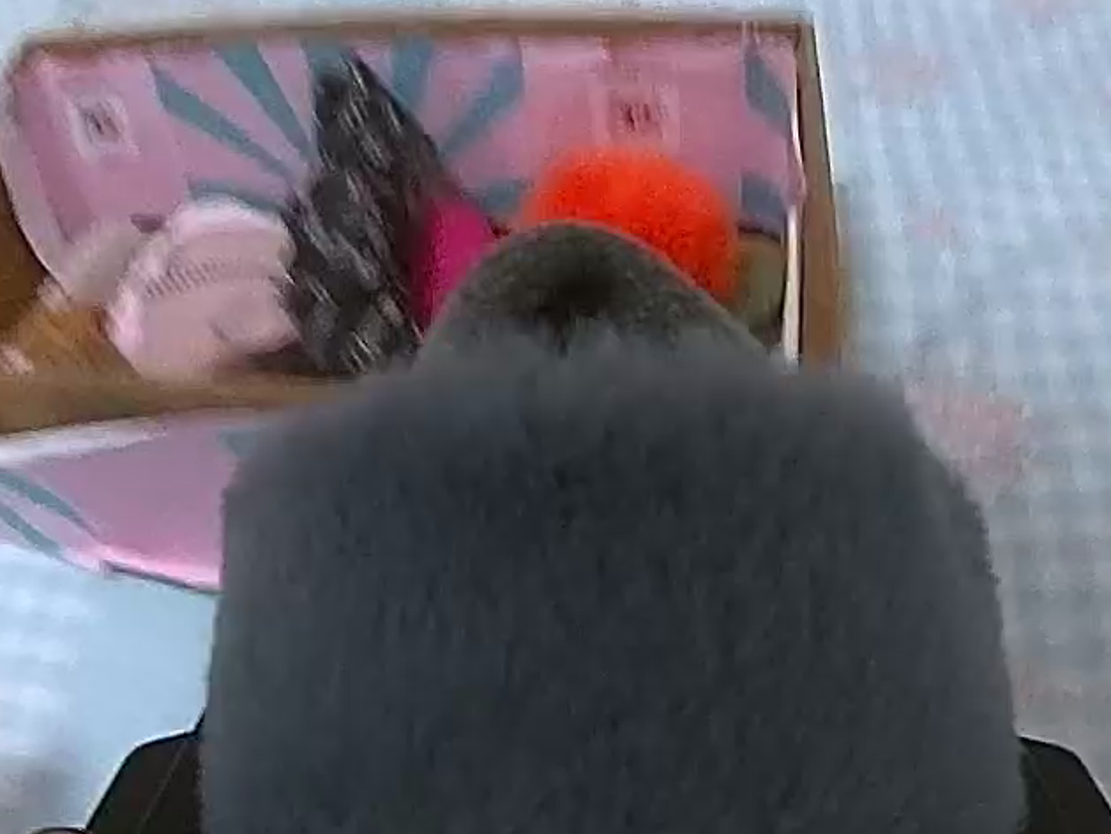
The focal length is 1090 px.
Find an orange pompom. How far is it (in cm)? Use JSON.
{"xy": [627, 191], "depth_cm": 35.7}
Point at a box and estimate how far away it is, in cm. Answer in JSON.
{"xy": [87, 463], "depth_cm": 28.9}
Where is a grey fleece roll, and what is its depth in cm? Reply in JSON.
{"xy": [608, 734], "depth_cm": 7.4}
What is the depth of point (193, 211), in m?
0.397
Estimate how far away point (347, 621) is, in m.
0.081
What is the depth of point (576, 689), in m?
0.076
